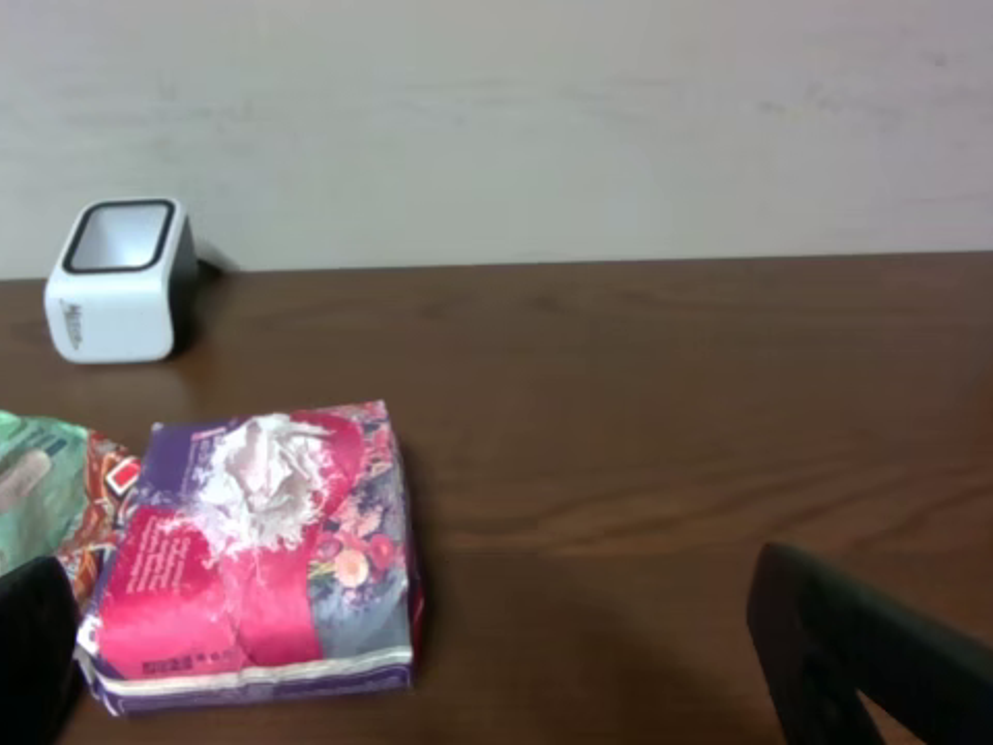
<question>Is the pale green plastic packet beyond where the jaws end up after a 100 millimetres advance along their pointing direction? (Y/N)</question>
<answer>Y</answer>
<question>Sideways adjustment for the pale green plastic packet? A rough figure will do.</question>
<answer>172 millimetres to the left, more or less.</answer>
